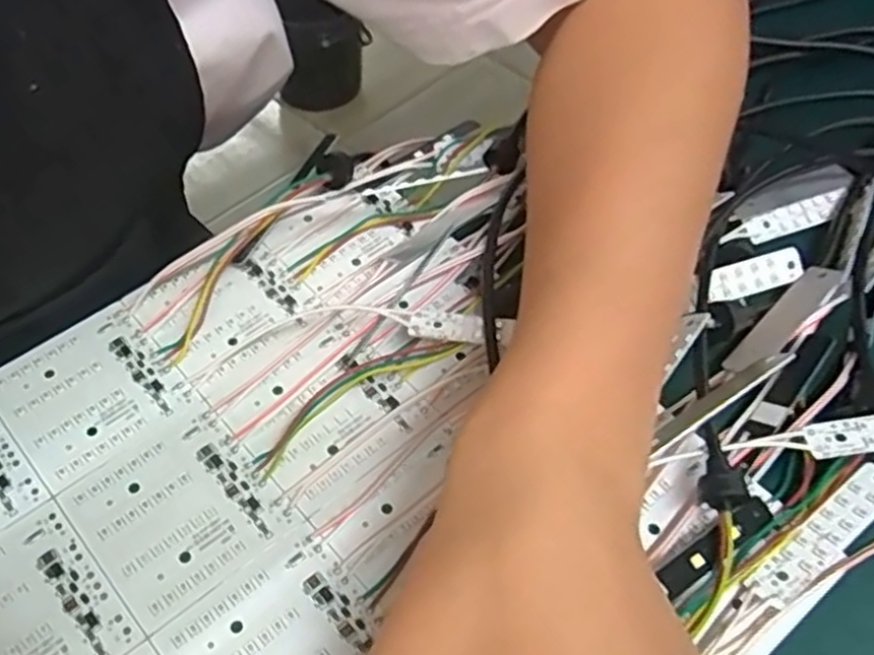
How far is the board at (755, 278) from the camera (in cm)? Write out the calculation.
Endpoints: (708, 291), (801, 262)
Physical span ~ 3.5 cm
Span in the image = sqrt((801 - 708)**2 + (291 - 262)**2) = 97 px
Focal length ~ 740 px
Depth = focal length * physical span / span in the image = 740 * 3.5 / 97 = 26.7 cm
